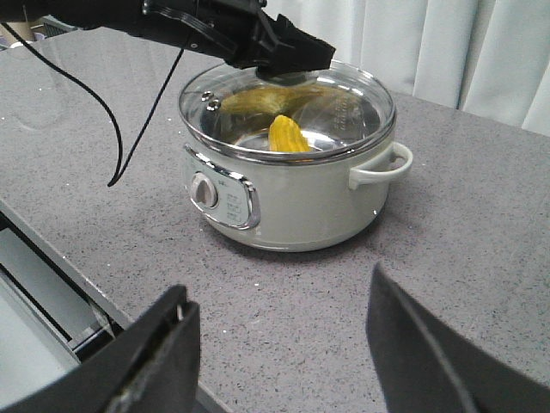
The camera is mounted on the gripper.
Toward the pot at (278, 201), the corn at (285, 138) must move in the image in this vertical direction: down.
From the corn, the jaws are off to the left as seen in the photo.
